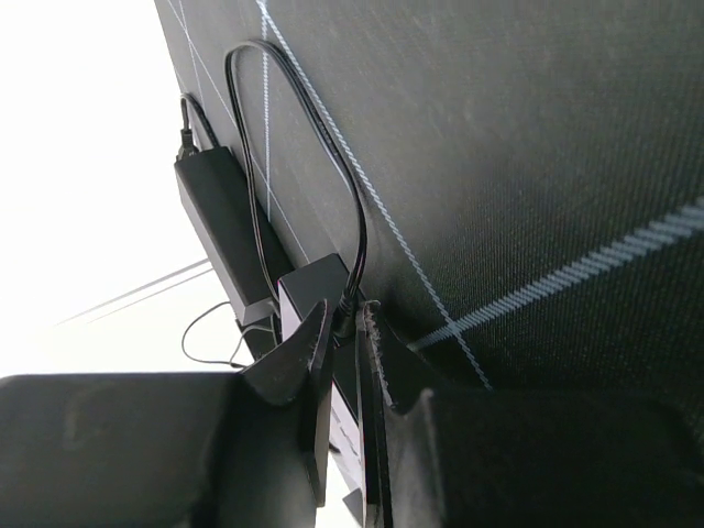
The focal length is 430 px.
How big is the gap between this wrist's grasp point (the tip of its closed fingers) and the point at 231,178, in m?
0.155

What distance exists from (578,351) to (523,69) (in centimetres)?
4.4

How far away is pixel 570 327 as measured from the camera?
6.9 cm

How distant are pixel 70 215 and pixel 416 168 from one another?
0.558 m

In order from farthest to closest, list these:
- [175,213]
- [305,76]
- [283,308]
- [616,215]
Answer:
[175,213] > [283,308] > [305,76] > [616,215]

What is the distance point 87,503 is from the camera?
29mm

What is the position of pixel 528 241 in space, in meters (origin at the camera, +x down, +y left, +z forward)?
(-0.004, -0.028, 0.069)

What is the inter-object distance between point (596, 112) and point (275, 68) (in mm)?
115

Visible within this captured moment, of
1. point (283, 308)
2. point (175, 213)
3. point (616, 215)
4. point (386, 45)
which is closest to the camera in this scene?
point (616, 215)

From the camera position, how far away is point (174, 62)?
33.8 cm

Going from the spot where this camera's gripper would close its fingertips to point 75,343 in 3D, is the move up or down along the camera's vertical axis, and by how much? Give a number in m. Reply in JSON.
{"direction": "down", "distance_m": 0.117}

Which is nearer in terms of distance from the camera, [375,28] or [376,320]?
[375,28]

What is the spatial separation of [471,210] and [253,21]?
107 mm

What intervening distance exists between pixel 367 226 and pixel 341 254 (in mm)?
38

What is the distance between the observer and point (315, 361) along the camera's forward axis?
0.093m

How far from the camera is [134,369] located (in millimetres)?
720

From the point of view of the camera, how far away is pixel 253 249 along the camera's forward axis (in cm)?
25.5

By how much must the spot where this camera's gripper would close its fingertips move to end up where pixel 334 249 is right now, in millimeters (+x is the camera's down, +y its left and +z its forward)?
(-24, 5, 19)

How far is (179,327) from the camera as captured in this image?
0.754m

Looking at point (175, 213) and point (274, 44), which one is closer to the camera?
point (274, 44)

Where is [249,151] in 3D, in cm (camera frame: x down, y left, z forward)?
(-6.0, 5.6, 23.1)

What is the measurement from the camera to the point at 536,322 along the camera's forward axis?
0.076 metres

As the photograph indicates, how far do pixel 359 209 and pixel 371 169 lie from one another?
0.016 meters

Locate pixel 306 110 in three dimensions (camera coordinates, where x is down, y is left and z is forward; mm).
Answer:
(-46, 14, 128)

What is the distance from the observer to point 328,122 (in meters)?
0.121

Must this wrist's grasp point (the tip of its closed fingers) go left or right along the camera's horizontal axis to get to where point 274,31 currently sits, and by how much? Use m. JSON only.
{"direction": "left", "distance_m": 0.021}

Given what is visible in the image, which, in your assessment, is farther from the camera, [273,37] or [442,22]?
[273,37]
